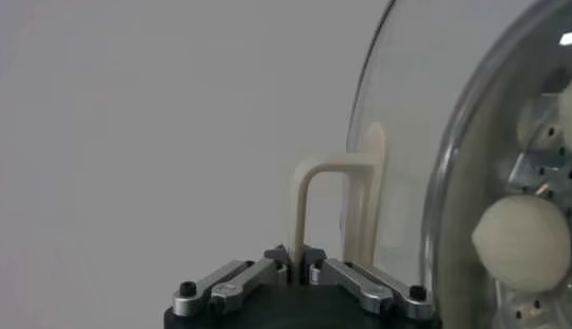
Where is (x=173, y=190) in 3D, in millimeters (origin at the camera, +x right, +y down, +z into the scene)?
(-171, 39, 526)

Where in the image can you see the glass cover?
[437,107]

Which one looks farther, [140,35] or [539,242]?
[140,35]

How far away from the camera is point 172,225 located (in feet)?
1.747

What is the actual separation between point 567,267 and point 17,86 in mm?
676

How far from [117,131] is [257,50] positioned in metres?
0.240

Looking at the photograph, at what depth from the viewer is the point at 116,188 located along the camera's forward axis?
52.4 centimetres

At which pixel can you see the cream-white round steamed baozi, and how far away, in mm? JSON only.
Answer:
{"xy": [521, 241], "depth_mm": 261}

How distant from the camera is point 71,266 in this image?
0.537 metres

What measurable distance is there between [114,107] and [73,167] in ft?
0.363

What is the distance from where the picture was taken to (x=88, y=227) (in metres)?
0.530

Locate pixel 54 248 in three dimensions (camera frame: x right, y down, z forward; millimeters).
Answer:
(-362, 132, 533)

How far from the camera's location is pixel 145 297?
1.790 feet

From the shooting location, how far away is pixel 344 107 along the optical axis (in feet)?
1.681

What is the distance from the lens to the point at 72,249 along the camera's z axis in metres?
0.534

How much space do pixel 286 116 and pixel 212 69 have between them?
0.414 ft

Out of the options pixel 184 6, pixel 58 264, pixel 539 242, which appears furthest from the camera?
pixel 58 264

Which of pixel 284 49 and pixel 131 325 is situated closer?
pixel 284 49

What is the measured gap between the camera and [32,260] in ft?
1.751
